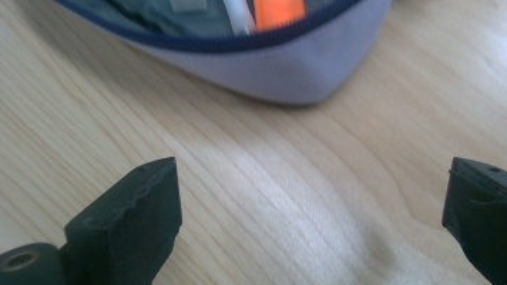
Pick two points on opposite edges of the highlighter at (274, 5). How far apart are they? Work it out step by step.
True size ~ 2.3 cm
Endpoints: (255, 7), (302, 3)
Apparent size = sqrt((302 - 255)**2 + (7 - 3)**2) = 47 px
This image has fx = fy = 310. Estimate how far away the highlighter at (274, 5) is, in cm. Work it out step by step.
Depth = focal length * true size / apparent size = 310 * 2.3 / 47 = 15.2 cm
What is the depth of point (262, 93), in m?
0.14
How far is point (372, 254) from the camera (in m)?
0.12
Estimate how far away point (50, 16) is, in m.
0.16
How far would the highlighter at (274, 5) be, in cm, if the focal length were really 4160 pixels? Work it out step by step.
Depth = focal length * true size / apparent size = 4160 * 2.3 / 47 = 203.6 cm
